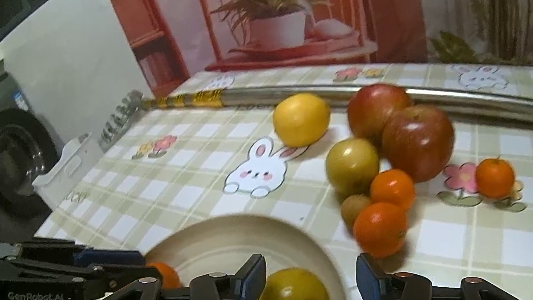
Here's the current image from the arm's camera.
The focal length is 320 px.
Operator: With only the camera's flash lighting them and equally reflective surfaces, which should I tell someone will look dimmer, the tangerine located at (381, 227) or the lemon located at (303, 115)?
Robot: The lemon.
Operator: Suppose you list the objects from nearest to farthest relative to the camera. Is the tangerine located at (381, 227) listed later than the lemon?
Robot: No.
